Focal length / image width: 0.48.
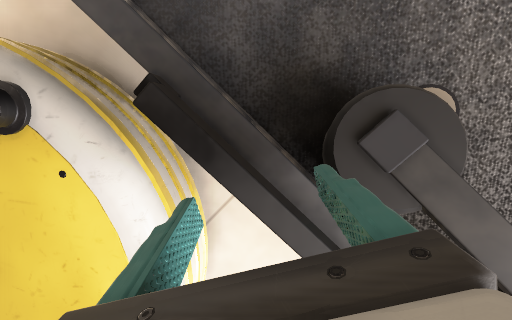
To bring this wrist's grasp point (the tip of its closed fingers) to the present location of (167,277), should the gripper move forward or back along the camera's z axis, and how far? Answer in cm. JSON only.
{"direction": "back", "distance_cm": 6.7}

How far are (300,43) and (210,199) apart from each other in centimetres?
29.1

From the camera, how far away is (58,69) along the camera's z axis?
26.0 centimetres

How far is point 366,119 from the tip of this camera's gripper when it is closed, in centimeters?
11.4

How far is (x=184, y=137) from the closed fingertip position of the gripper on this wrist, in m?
0.066

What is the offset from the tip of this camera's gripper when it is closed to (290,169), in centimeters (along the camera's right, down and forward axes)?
(2.8, -1.9, 2.7)

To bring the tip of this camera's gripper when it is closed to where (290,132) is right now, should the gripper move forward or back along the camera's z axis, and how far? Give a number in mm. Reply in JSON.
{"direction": "forward", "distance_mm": 119}

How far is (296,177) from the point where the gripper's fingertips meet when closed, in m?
0.046

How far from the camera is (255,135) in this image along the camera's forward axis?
0.677 ft

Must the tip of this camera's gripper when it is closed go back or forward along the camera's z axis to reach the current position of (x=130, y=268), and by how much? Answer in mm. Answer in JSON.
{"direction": "back", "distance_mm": 74}

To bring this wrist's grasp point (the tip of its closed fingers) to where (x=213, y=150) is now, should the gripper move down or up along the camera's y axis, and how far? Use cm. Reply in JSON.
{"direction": "up", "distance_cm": 3.3}

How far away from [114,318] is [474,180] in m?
0.392

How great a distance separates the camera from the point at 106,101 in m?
0.289

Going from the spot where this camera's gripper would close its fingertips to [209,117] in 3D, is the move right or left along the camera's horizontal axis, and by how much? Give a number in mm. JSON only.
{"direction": "left", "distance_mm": 38}

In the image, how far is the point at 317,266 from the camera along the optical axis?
2.62 inches

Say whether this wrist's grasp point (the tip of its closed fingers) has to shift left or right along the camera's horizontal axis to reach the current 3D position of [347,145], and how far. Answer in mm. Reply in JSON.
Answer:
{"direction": "right", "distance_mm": 77}

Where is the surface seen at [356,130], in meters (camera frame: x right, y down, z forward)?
(0.085, -0.025, 0.214)

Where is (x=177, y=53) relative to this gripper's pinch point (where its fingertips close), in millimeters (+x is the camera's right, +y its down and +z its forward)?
(-62, -109, 12)

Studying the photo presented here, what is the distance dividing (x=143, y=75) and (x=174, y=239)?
0.359 meters

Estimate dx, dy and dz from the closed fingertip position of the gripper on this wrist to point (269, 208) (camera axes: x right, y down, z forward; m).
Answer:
(0.009, 0.007, -0.008)
